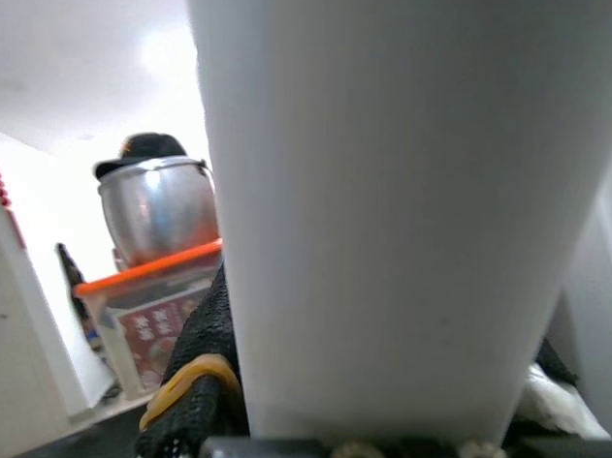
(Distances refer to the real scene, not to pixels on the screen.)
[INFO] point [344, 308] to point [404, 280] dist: 0.9 centimetres
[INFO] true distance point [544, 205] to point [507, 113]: 1.3 centimetres
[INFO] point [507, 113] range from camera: 4.0 centimetres
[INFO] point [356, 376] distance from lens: 5.7 centimetres
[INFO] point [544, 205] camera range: 4.7 centimetres
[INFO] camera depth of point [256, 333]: 6.2 centimetres
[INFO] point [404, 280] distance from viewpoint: 4.8 centimetres
